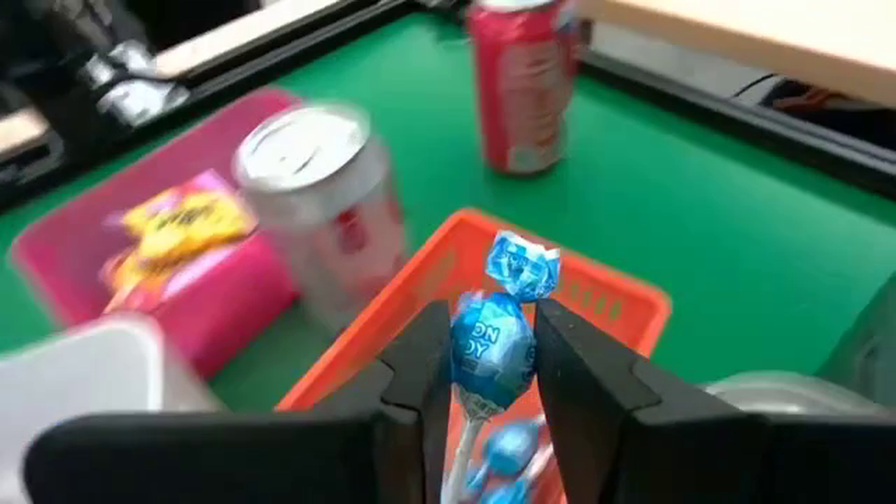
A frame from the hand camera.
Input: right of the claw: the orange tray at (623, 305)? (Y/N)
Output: Y
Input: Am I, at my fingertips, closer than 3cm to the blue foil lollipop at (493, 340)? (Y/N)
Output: Y
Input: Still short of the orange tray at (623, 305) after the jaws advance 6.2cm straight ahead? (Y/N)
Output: Y
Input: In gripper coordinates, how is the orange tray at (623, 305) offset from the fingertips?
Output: right 7.3cm, down 4.1cm, forward 9.3cm
